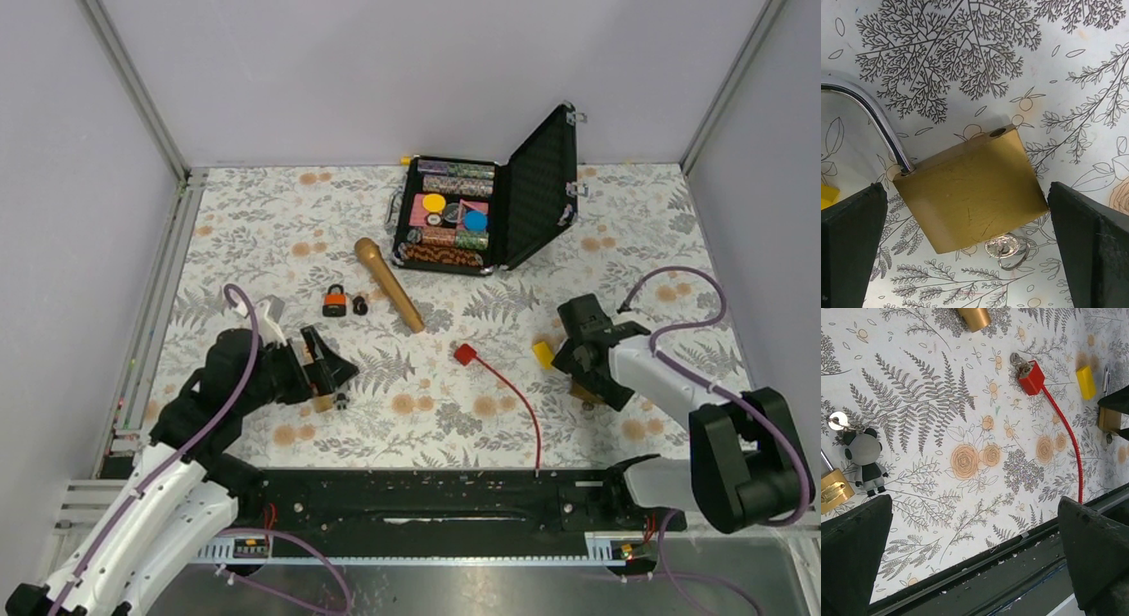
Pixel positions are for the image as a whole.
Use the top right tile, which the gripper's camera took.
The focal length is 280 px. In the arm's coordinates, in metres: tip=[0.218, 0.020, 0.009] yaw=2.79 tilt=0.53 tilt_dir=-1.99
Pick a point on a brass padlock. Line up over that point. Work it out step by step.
Brass padlock: pixel (970, 187)
Where the gripper would land: (967, 189)
Error right in the picture ≈ 0.001 m
Error up in the picture ≈ 0.007 m
Picture right, in the arm's axes = (cos(yaw), sin(yaw)) = (cos(2.79), sin(2.79)) = (-0.939, 0.344)
Picture up, in the arm's axes = (-sin(yaw), cos(yaw)) = (-0.344, -0.939)
Move = error right * picture right + error up * picture up = 0.001 * (-0.939, 0.344) + 0.007 * (-0.344, -0.939) = (-0.003, -0.006) m
Goal = tip + move = (0.218, 0.020) + (-0.003, -0.006) = (0.215, 0.014) m
Distance to move = sqrt((-0.003)^2 + (-0.006)^2) = 0.007 m
Lined up already (within 0.02 m)? 0.007 < 0.02, so yes
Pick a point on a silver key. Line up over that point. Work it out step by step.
Silver key: pixel (1005, 246)
Where the gripper would land: (967, 189)
Error right in the picture ≈ 0.023 m
Error up in the picture ≈ -0.044 m
Picture right, in the arm's axes = (cos(yaw), sin(yaw)) = (cos(2.79), sin(2.79)) = (-0.939, 0.344)
Picture up, in the arm's axes = (-sin(yaw), cos(yaw)) = (-0.344, -0.939)
Move = error right * picture right + error up * picture up = 0.023 * (-0.939, 0.344) + (-0.044) * (-0.344, -0.939) = (-0.006, 0.049) m
Goal = tip + move = (0.218, 0.020) + (-0.006, 0.049) = (0.212, 0.069) m
Distance to move = sqrt((-0.006)^2 + 0.049^2) = 0.049 m
Lined up already (within 0.02 m)? 0.049 >= 0.02, so no
